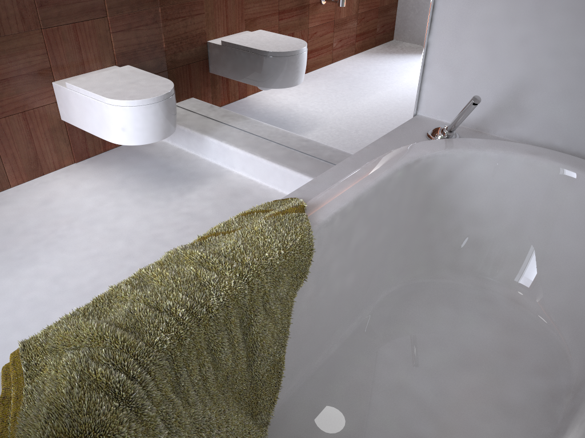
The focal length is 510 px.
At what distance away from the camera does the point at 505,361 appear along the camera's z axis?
1.41 m

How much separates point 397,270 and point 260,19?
4.03 feet

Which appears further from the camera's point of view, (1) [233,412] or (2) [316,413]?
(2) [316,413]

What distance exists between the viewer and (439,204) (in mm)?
1638

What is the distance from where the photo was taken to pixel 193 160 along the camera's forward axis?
8.30 feet

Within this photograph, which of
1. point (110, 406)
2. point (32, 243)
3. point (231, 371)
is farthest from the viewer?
point (32, 243)

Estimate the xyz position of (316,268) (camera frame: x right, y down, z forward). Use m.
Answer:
(0.06, 0.12, 1.27)

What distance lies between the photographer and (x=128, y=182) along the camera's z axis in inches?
92.0

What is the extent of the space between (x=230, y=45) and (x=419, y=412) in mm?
1770

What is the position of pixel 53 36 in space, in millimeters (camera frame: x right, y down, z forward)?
(-1026, -783, 2175)

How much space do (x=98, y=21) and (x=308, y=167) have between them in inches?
46.2

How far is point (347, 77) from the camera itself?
2.00m

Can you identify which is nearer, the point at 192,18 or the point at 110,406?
the point at 110,406

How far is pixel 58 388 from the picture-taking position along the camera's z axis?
80 cm

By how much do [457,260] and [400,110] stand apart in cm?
61

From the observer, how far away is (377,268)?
5.12 ft

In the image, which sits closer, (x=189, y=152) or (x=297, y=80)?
(x=297, y=80)

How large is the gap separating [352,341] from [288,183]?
955 mm

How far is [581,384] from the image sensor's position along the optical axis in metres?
1.30

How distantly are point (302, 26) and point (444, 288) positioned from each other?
116cm

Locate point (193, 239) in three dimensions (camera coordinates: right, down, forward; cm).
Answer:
(-39, 8, 198)

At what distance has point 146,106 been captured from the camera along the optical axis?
2035 mm

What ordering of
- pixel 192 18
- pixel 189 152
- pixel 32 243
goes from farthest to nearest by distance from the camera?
pixel 189 152, pixel 192 18, pixel 32 243
